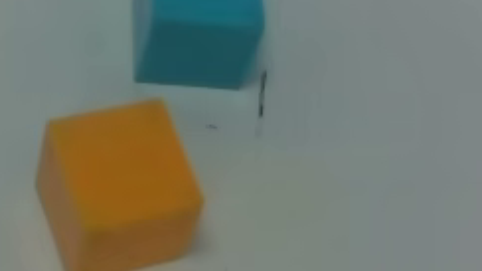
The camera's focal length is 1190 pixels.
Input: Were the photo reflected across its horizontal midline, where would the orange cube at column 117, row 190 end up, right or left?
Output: left
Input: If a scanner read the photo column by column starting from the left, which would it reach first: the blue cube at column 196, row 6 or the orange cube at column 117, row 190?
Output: the orange cube
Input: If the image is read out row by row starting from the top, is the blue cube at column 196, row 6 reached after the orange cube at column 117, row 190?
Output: no
